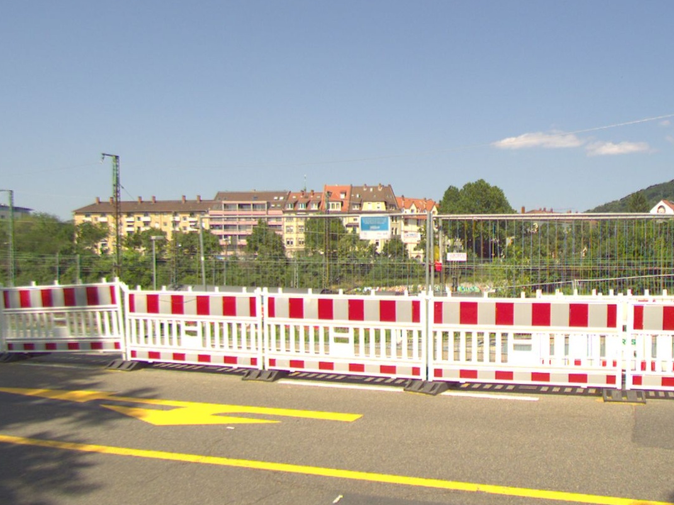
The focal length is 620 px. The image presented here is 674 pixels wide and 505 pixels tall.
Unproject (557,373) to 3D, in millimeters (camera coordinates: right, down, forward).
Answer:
(2400, 1270, 6489)

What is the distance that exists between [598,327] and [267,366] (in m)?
4.19

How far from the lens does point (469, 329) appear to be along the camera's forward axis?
7.25 meters

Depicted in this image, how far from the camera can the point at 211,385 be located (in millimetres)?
7601

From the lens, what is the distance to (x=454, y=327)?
288 inches

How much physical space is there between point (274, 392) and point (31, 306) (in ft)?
14.3

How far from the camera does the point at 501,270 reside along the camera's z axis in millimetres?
27334

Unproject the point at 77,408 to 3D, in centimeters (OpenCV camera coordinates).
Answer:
(-264, 156, 673)

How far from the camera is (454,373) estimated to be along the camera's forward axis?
6.85 metres

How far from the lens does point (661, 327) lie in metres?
6.17

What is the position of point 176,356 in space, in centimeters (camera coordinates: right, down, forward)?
(-208, 134, 851)

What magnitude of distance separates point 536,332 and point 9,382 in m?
6.41

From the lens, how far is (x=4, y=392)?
7506 mm

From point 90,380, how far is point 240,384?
6.32ft

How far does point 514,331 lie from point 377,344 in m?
3.46

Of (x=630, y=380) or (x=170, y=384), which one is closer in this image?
(x=630, y=380)

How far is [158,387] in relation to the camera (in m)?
7.59

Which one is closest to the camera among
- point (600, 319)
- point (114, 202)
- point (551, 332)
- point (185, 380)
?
point (600, 319)

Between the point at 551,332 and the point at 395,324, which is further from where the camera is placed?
the point at 395,324

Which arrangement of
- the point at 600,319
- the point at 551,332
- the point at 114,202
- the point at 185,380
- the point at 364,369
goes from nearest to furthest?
the point at 600,319, the point at 551,332, the point at 364,369, the point at 185,380, the point at 114,202

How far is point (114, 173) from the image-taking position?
5661cm

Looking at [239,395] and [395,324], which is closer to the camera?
[239,395]

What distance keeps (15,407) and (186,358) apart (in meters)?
2.16
